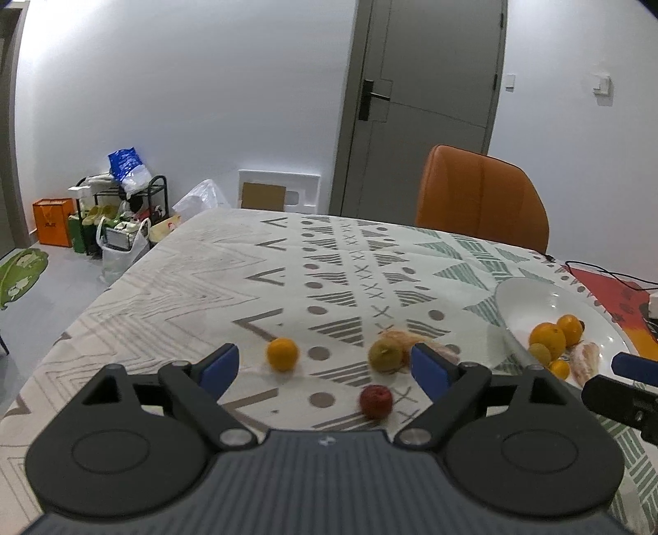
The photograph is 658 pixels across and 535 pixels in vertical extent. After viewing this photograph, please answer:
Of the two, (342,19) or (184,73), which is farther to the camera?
(184,73)

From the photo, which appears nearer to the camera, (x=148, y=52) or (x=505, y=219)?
(x=505, y=219)

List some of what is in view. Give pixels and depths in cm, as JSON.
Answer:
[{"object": "green fruit", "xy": [385, 357], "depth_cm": 22.8}, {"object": "orange chair", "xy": [481, 198], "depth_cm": 78.4}, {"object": "rack", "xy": [164, 195], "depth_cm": 162.4}, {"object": "small red fruit", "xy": [375, 401], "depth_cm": 19.2}]

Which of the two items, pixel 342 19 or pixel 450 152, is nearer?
pixel 450 152

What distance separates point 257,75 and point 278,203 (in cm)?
74.1

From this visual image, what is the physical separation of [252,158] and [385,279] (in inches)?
58.41

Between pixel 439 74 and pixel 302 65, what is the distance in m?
0.751

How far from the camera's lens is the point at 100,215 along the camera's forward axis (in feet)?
4.984

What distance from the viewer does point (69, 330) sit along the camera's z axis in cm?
20.5

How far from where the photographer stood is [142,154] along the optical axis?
1.528 m

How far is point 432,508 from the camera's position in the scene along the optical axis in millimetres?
39

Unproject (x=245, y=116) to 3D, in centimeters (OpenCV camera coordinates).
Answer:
(-44.0, -86.6, 147.4)

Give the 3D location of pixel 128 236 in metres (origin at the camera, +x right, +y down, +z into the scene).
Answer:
(-1.013, -0.200, 1.328)

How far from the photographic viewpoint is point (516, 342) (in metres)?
0.226

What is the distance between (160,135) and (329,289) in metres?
1.744

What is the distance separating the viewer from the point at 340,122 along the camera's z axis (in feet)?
4.933

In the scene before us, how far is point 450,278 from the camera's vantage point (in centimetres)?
38.3

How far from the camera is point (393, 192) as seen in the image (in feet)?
5.563
